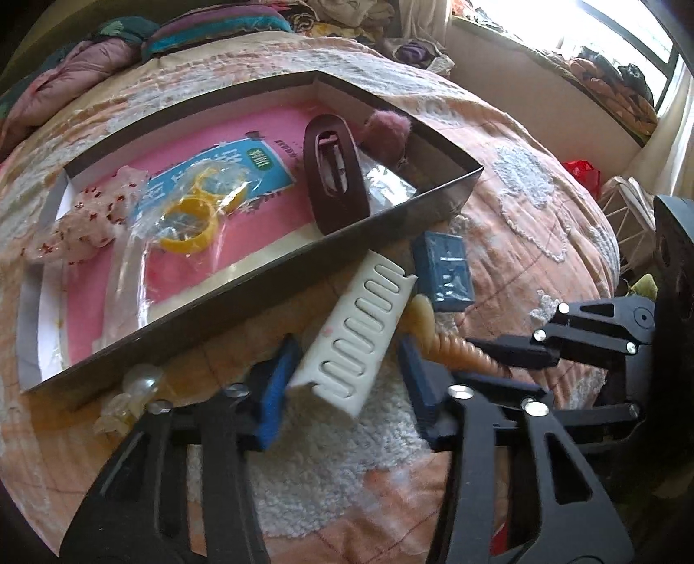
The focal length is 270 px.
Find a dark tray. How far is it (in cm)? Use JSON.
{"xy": [278, 282], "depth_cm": 10.7}
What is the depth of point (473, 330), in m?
0.141
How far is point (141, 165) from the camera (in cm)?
17.4
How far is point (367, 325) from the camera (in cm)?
10.0
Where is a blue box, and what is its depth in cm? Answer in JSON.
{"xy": [446, 271], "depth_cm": 13.0}
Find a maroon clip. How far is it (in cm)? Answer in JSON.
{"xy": [334, 178], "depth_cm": 14.6}
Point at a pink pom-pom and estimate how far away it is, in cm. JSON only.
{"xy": [385, 134], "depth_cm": 16.9}
